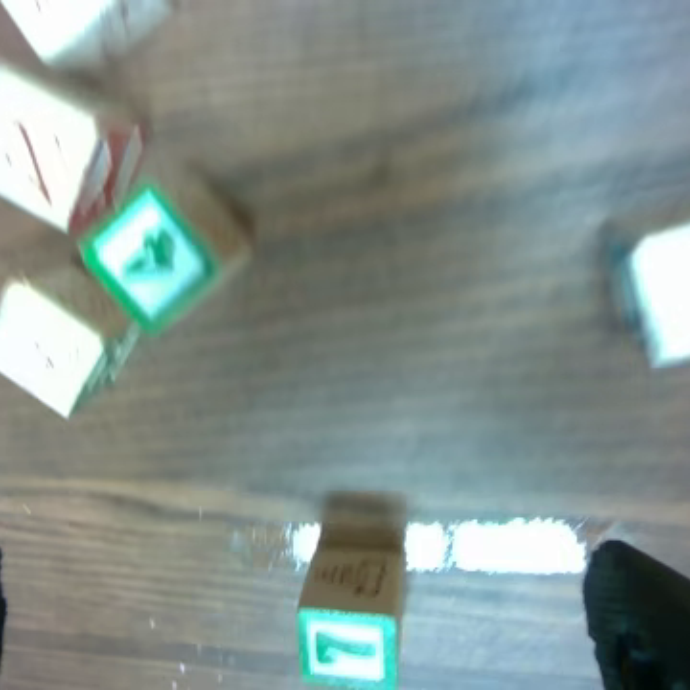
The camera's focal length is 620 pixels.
### Tap the green-bordered cube located at (349, 606) on its left side, camera view. Does the green-bordered cube located at (349, 606) end up farther or closer, relative to the separate green-topped cube located at (163, 250)?
1. closer
2. farther
2. farther

### In a 1x2 grid whose cells are indexed by increasing x, which cell contains the separate green-topped cube located at (163, 250), column 1 or column 0?
1. column 0
2. column 1
1. column 0

